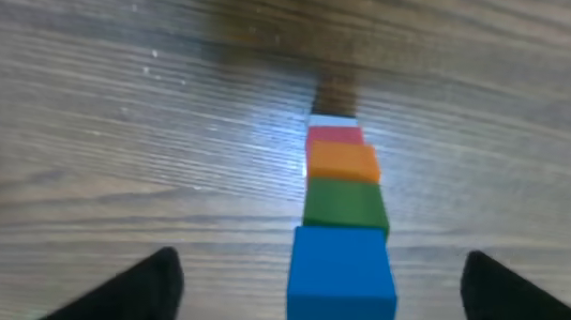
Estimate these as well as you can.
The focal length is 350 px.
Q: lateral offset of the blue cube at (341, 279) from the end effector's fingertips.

Right by 0.5 cm.

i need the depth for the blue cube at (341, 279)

8.5 cm.

